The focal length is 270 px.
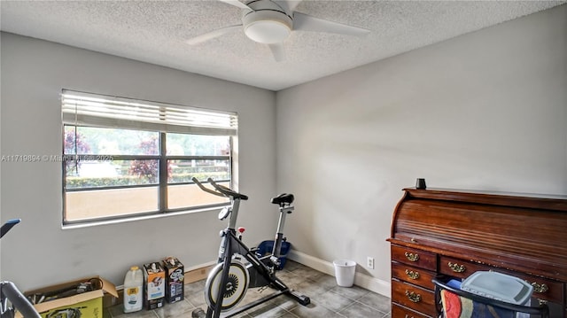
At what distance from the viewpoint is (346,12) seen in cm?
197

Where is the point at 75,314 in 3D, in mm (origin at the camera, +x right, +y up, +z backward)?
(-1683, -1263, -2160)

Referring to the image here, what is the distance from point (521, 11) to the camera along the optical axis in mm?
1973

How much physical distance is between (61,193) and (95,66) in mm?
1252

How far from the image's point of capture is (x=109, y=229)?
8.82 feet

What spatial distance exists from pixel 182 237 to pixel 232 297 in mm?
1130

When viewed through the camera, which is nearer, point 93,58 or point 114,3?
point 114,3

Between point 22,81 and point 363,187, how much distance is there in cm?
338

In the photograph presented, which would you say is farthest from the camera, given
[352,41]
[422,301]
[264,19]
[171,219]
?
[171,219]

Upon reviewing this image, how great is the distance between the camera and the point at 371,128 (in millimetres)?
2982

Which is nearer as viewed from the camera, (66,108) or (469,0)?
(469,0)

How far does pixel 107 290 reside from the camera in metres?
2.44

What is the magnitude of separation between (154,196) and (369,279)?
2626mm

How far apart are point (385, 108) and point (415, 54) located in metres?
0.58

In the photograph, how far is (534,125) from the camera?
6.59 feet

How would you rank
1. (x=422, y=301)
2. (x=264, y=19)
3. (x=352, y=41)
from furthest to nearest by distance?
(x=352, y=41), (x=422, y=301), (x=264, y=19)

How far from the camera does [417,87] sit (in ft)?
8.63

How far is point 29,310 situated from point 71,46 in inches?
94.8

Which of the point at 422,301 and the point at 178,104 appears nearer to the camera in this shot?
the point at 422,301

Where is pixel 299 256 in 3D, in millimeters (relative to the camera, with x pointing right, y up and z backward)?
(232, -1378, -3770)

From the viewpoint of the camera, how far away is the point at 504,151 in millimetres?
2131

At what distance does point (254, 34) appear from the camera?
5.92 ft

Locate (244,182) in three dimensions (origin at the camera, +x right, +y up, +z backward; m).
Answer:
(-0.55, -0.34, -3.78)
